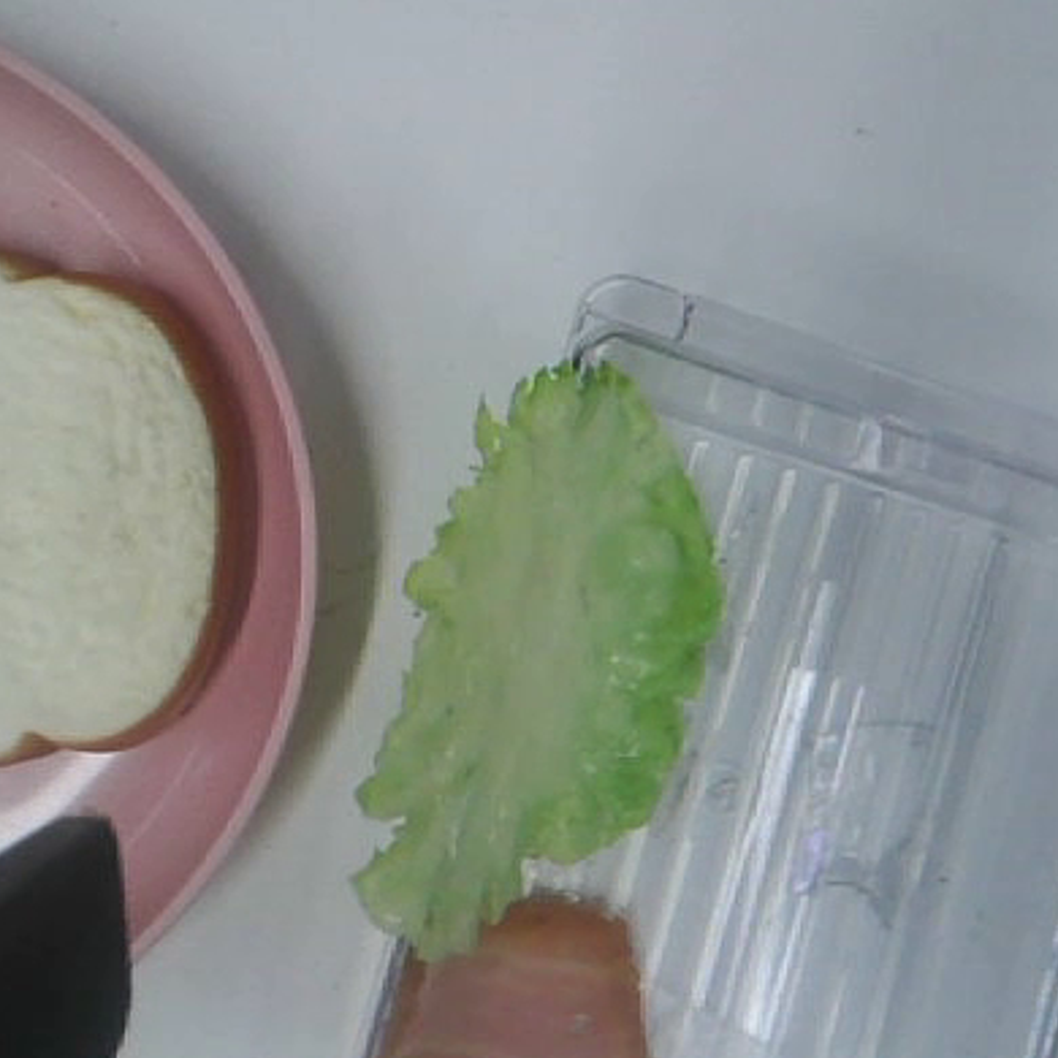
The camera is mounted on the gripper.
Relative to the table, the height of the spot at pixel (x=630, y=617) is 15mm.
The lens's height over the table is 301mm.
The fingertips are 184mm off the table.
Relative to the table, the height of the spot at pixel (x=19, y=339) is 24mm.
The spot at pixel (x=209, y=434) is 23mm above the table.
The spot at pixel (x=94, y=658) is 24mm above the table.
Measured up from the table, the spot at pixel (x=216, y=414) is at 19mm.
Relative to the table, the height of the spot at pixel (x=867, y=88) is 0mm.
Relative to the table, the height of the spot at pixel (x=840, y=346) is 0mm.
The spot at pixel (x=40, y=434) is 24mm above the table.
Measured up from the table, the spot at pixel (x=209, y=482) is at 23mm.
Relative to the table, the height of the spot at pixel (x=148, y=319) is 22mm.
